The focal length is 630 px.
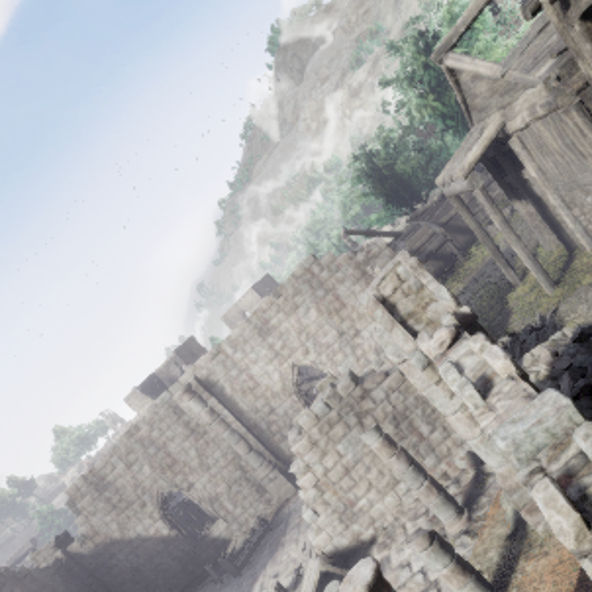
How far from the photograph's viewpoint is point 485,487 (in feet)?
48.1

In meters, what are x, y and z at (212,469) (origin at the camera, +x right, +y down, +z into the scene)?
(-3.54, 7.75, 27.60)

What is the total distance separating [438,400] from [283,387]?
16.2m

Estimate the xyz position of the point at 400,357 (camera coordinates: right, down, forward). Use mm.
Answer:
(1936, 1157, 11173)

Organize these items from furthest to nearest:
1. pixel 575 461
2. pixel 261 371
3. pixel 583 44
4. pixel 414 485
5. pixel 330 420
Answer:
1. pixel 261 371
2. pixel 330 420
3. pixel 414 485
4. pixel 583 44
5. pixel 575 461

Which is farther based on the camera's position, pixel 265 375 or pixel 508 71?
pixel 265 375

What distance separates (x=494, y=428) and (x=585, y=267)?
16.4 m

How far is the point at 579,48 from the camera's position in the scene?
12.5 m

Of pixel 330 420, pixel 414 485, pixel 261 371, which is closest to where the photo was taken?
pixel 414 485

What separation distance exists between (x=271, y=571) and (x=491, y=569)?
11.5m

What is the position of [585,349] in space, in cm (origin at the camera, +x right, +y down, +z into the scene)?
(723, 136, 1475)

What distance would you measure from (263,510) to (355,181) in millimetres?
37095

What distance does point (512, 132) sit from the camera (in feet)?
68.4

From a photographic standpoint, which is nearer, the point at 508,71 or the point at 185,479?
the point at 508,71

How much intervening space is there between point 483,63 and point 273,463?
17.5 meters

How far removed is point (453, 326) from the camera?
991 centimetres

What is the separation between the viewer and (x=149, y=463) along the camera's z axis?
27.7 meters

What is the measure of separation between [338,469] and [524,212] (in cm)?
1445

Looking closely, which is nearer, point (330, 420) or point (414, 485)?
point (414, 485)

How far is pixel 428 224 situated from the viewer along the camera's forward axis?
3909cm

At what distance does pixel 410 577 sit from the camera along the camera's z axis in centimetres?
1408

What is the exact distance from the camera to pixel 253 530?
27.2 meters

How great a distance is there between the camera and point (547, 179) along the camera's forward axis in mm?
20801
